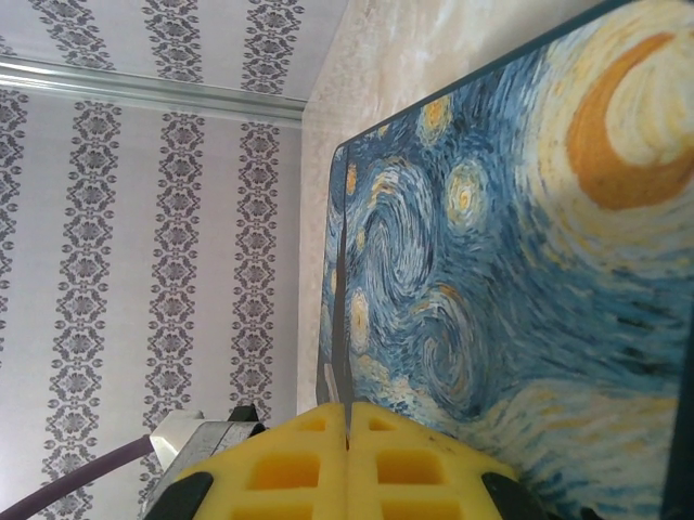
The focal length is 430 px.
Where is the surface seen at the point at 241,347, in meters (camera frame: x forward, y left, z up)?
(0.733, 0.182, -0.142)

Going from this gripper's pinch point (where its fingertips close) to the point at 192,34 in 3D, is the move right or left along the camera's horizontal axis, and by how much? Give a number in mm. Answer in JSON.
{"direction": "left", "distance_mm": 220}

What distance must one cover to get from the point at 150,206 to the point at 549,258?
75.1 centimetres

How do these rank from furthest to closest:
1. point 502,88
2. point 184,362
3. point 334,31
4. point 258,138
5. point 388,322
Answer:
point 258,138 → point 184,362 → point 334,31 → point 388,322 → point 502,88

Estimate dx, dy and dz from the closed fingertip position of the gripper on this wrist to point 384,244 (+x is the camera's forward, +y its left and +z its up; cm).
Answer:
(4.1, -1.1, 4.2)

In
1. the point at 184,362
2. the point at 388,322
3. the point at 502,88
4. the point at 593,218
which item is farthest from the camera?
the point at 184,362

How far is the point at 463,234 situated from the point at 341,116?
1.398 feet

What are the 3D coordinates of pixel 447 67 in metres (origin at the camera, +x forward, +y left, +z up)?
(0.252, -0.060, 0.117)

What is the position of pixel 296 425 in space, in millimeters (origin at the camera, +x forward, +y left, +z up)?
(80, 9, -30)

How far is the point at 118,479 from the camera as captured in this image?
658 millimetres

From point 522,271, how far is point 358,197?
9.3 cm

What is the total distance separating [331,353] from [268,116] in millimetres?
687

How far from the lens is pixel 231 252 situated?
74.7 centimetres

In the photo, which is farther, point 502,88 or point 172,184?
point 172,184

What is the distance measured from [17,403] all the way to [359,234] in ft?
2.378

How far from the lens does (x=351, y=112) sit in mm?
446

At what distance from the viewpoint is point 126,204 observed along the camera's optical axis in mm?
707

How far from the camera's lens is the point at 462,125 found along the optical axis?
0.095 metres

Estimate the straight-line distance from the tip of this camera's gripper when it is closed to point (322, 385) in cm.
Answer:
10.1

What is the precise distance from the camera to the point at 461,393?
0.086m

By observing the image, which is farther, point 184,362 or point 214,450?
point 184,362

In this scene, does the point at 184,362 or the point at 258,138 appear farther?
the point at 258,138

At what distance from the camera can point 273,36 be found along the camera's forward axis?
60.3 centimetres

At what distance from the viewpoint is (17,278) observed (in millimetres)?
650

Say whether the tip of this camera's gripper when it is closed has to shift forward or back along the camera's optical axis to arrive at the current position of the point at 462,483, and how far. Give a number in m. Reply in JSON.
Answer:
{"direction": "back", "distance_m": 0.033}

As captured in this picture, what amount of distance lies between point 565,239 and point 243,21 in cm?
62.7

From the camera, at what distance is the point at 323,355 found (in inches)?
7.63
